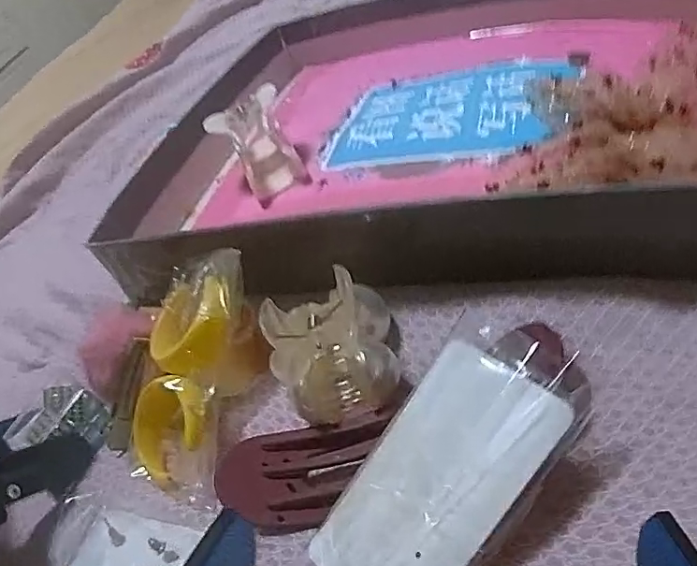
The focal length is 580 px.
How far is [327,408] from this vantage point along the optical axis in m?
0.165

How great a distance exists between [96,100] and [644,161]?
20.76 inches

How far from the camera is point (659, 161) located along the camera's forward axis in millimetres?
153

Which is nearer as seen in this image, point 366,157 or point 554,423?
point 554,423

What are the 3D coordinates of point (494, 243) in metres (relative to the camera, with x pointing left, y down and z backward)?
(-0.044, -0.012, -0.171)

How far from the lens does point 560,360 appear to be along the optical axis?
131 millimetres

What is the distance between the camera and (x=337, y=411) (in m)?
0.165

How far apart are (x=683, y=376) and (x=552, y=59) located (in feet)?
0.681

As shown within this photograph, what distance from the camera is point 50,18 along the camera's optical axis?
2191 millimetres

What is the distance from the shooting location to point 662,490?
118 millimetres

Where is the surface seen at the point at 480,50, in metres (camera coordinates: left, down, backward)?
(-0.073, -0.140, -0.317)

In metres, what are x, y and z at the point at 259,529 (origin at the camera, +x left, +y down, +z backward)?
(0.028, 0.070, -0.155)

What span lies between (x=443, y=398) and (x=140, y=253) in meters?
0.150

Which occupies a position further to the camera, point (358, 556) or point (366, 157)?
point (366, 157)

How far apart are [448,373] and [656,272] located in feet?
0.252

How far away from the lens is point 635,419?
0.134 m

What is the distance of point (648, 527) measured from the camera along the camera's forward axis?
0.316ft

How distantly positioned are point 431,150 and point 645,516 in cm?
18.2

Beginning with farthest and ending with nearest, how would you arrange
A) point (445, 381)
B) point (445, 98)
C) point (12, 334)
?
point (12, 334), point (445, 98), point (445, 381)

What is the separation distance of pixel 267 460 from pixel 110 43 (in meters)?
1.120

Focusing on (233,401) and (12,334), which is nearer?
(233,401)

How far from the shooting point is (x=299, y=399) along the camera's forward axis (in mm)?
166

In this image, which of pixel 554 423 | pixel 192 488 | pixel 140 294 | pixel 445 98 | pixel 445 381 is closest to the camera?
pixel 554 423
